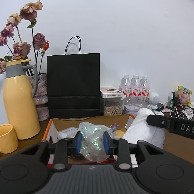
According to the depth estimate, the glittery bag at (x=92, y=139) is 146 millimeters from the camera.
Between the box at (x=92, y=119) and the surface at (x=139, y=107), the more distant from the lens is the surface at (x=139, y=107).
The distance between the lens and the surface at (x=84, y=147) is 145 millimeters.
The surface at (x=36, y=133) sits 390 millimeters from the camera.
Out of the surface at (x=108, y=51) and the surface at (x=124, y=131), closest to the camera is the surface at (x=124, y=131).
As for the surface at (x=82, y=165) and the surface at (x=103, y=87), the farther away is the surface at (x=103, y=87).
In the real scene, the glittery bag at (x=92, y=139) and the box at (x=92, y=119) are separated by 280 millimeters, point to point.
